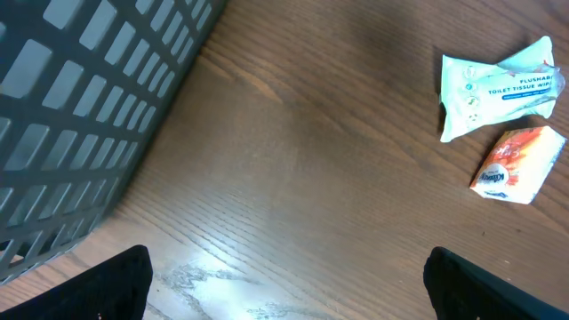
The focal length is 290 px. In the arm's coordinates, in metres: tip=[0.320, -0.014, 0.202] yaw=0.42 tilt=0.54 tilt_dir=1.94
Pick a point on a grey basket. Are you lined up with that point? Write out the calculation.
Grey basket: at (98, 54)
Spot straight below the gripper: (278, 209)
Error right in the image ~ -0.105 m
Error up in the image ~ 0.097 m
Image right, in the arm's axes = (cos(yaw), sin(yaw)) = (cos(0.42), sin(0.42)) = (0.913, 0.408)
Image up, in the arm's axes = (-sin(yaw), cos(yaw)) = (-0.408, 0.913)
Move = error right * image right + error up * image up = -0.105 * (0.913, 0.408) + 0.097 * (-0.408, 0.913) = (-0.135, 0.046) m
Target = tip + move = (0.320, -0.014) + (-0.135, 0.046) = (0.185, 0.032) m
Length of the move = sqrt((-0.135)**2 + 0.046**2) = 0.143 m
Lined up (within 0.02 m)? 0.143 >= 0.02, so no
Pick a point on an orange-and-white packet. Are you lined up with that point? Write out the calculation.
Orange-and-white packet: at (522, 158)
Spot straight below the gripper: (278, 209)
Error right in the image ~ 0.225 m
Error up in the image ~ 0.053 m
Image right, in the arm's axes = (cos(yaw), sin(yaw)) = (cos(0.42), sin(0.42)) = (0.913, 0.408)
Image up, in the arm's axes = (-sin(yaw), cos(yaw)) = (-0.408, 0.913)
Move = error right * image right + error up * image up = 0.225 * (0.913, 0.408) + 0.053 * (-0.408, 0.913) = (0.184, 0.140) m
Target = tip + move = (0.320, -0.014) + (0.184, 0.140) = (0.504, 0.126) m
Length of the move = sqrt(0.184**2 + 0.140**2) = 0.231 m
Lined up (within 0.02 m)? 0.231 >= 0.02, so no
